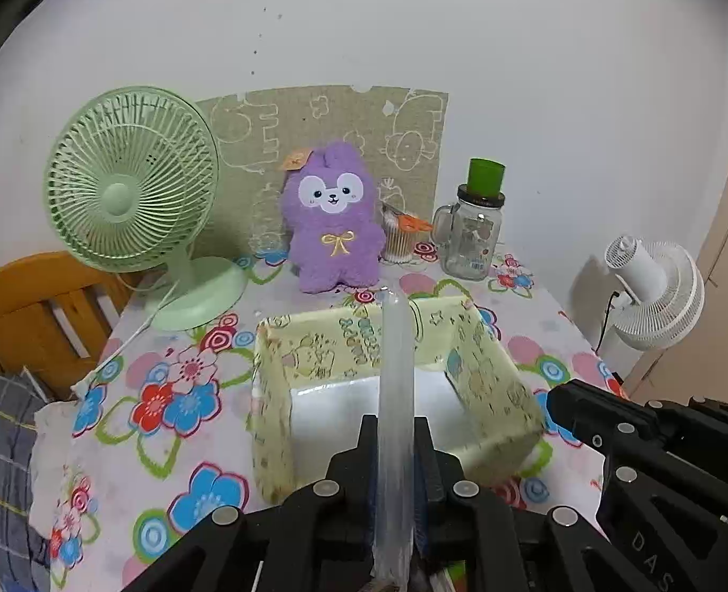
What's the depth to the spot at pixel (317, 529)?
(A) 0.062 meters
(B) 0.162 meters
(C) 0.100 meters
A
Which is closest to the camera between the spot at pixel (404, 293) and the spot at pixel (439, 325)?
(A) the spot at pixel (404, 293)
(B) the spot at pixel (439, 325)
B
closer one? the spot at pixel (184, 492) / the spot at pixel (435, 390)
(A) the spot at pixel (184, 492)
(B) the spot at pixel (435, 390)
A
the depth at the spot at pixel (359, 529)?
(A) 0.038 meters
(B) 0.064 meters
B
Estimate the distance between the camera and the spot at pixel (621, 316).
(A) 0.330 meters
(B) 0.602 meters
B
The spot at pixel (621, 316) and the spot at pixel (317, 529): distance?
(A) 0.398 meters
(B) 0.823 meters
B
